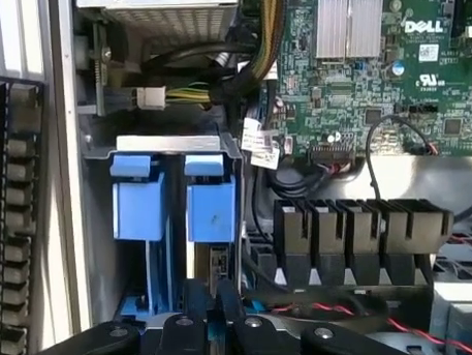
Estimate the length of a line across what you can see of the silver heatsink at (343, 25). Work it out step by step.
Real size ≈ 4.3 cm
Opposite edges: (316, 25), (380, 25)
Apparent size = 380 - 316 = 64 px
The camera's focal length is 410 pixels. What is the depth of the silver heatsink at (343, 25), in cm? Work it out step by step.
Depth = focal length × real size / apparent size = 410 × 4.3 / 64 = 27.5 cm
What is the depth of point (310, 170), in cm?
31.2
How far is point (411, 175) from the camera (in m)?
0.320
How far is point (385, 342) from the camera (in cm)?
24.6
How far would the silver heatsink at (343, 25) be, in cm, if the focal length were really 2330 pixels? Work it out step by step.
Depth = focal length × real size / apparent size = 2330 × 4.3 / 64 = 156.5 cm
